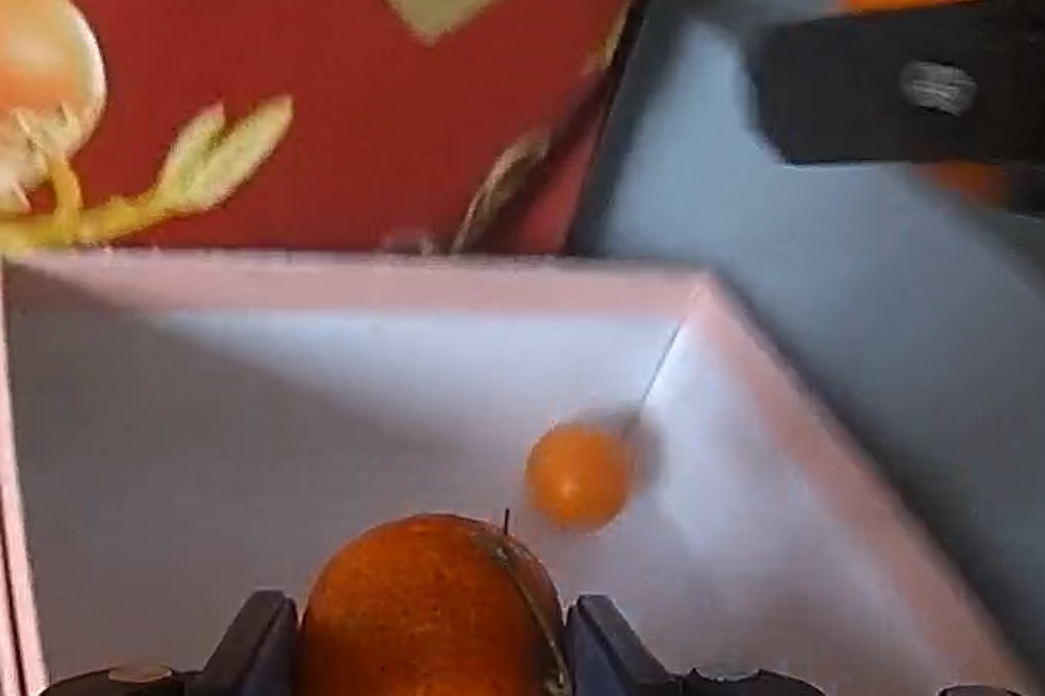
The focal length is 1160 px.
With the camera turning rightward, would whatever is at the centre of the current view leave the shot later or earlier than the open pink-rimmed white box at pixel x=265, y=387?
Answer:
Later
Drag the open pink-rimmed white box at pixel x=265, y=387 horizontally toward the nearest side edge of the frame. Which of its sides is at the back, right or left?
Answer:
Right
